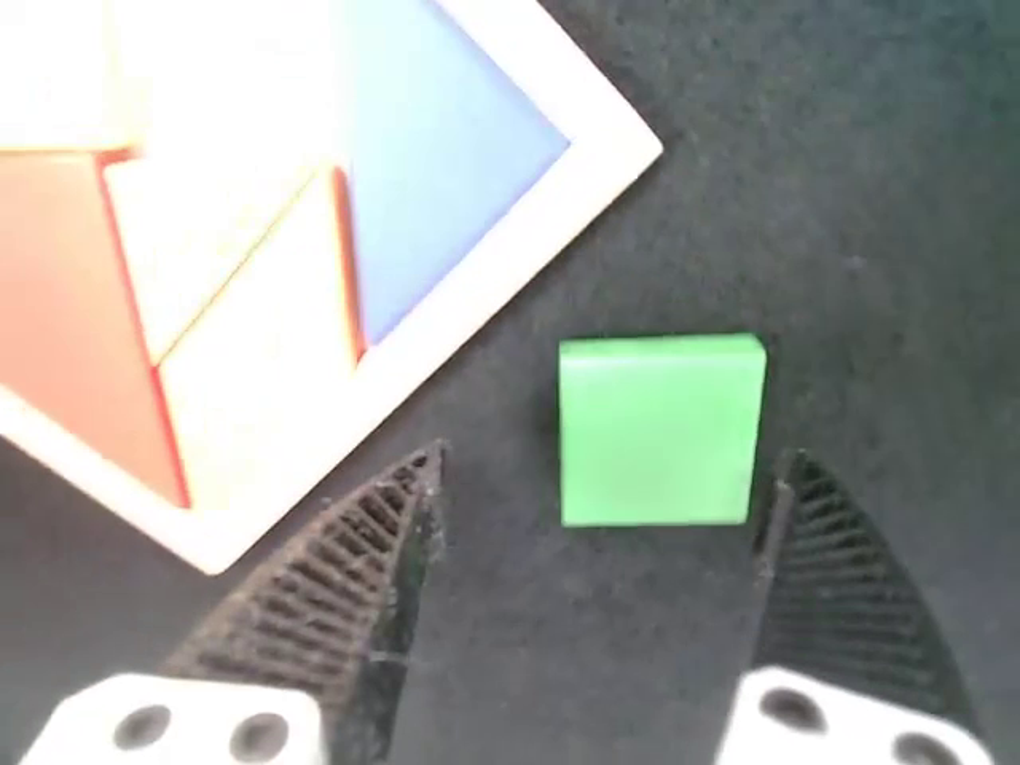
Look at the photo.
The width of the green square at (659, 427) is 3.4 cm.
The z-distance from the camera to the green square at (659, 427) is 12.5 cm.
